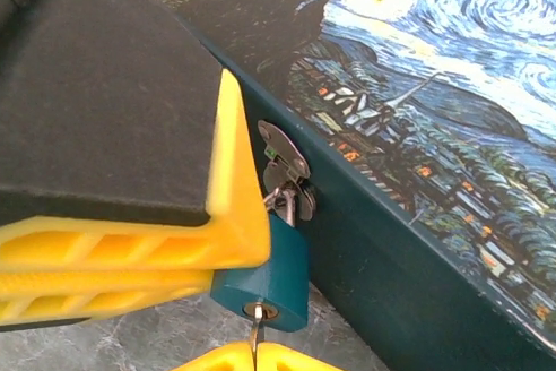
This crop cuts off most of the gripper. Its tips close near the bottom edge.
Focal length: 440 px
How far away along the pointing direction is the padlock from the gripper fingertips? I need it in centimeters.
1.1

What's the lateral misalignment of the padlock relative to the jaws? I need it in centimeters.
right by 0.4

